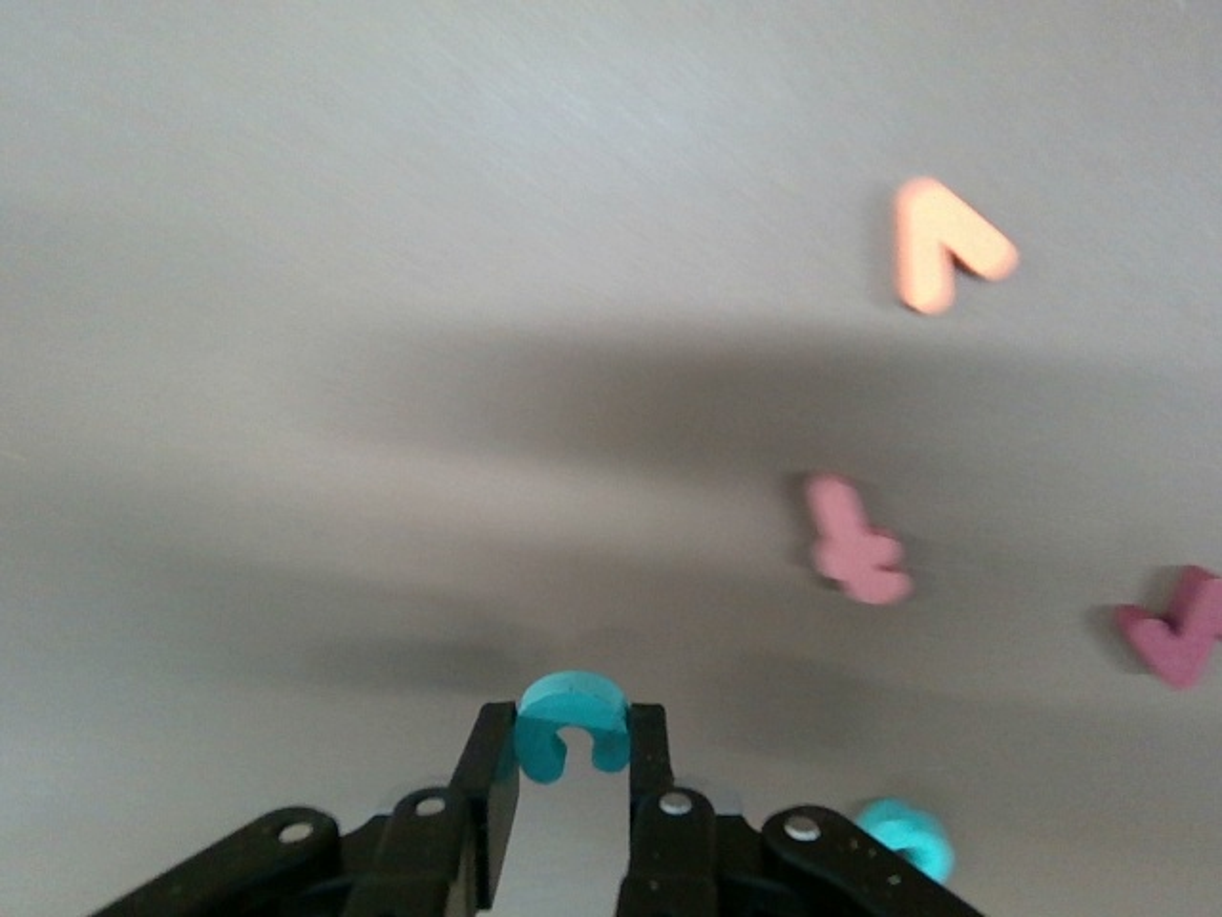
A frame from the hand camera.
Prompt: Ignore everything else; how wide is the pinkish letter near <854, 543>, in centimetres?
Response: Around 1.7 cm across.

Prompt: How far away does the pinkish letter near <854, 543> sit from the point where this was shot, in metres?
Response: 0.172 m, roughly.

